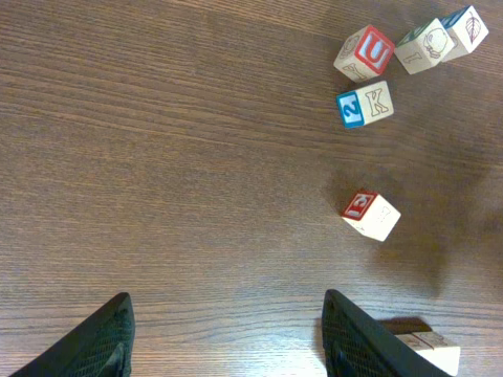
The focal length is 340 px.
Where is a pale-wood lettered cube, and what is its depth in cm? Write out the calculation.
Location: (361, 62)
Edges: (346, 41), (384, 69)
Span in pixels = √((384 - 346)² + (69 - 41)²) = 47 px
True span ≈ 4.1 cm
Distance = focal length × true span / span in pixels = 340 × 4.1 / 47 = 29.7 cm
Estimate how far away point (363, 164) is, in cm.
31.7
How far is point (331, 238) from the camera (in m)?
0.314
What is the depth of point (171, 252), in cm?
27.8
